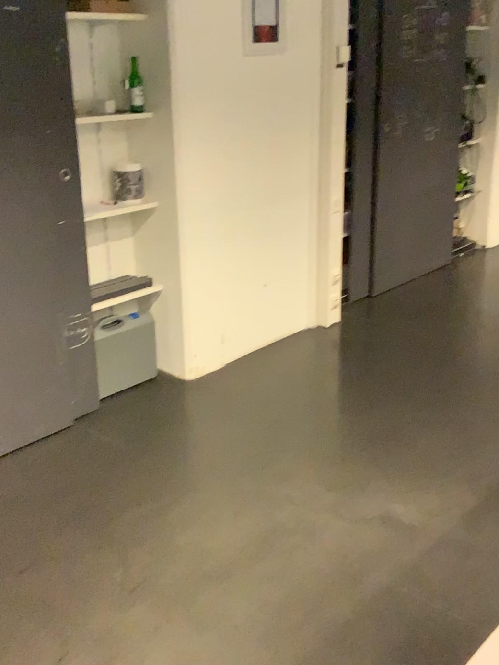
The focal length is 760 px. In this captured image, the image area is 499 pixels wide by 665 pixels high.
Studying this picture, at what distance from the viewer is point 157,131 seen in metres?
3.42

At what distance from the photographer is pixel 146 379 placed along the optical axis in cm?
370

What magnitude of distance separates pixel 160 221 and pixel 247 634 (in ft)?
6.61

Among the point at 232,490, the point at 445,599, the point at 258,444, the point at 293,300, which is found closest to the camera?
the point at 445,599

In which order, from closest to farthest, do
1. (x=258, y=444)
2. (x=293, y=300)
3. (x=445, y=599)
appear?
1. (x=445, y=599)
2. (x=258, y=444)
3. (x=293, y=300)

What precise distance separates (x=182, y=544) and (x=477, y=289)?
311cm

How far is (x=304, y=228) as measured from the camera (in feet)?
13.7

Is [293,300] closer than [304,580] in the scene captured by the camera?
No

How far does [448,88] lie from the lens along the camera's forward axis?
16.1 ft

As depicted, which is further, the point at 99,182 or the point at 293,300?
the point at 293,300

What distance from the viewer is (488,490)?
9.01ft

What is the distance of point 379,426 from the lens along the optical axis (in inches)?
127

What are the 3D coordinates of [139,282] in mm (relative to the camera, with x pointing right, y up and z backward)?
(-521, 236, -3598)

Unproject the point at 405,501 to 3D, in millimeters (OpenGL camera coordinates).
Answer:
(538, -583, -2692)

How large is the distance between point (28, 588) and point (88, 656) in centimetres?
36

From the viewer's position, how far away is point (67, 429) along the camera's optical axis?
10.6ft

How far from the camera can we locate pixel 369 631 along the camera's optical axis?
2118 millimetres

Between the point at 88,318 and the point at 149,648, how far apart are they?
155 centimetres

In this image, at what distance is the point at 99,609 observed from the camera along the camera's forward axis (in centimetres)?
220

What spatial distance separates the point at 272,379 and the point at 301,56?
5.40ft

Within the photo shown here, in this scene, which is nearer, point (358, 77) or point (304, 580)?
point (304, 580)

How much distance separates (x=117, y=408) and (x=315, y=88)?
1925 millimetres

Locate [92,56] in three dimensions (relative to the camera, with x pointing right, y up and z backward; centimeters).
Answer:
(-68, 119, -323)
